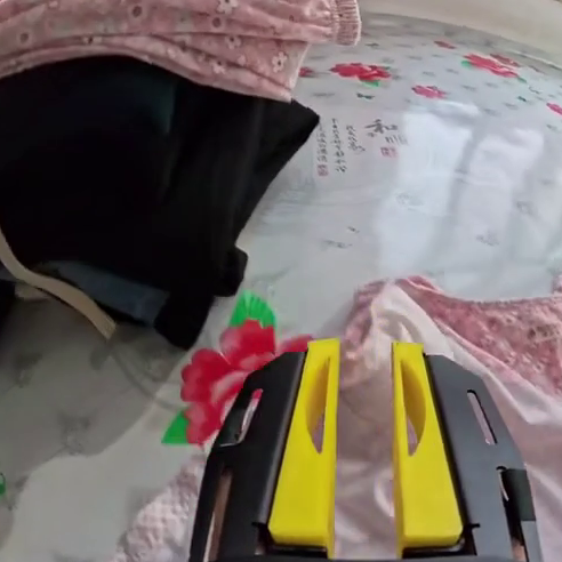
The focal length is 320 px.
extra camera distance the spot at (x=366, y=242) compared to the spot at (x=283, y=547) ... 317 mm
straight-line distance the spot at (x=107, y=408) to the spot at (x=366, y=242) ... 333 mm
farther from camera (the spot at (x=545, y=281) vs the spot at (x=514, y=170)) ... the spot at (x=514, y=170)
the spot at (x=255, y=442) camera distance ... 78 mm
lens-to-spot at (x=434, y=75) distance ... 722 mm
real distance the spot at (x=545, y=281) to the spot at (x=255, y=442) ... 411 mm
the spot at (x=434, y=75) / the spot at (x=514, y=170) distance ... 447 mm
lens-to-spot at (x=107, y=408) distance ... 293 mm
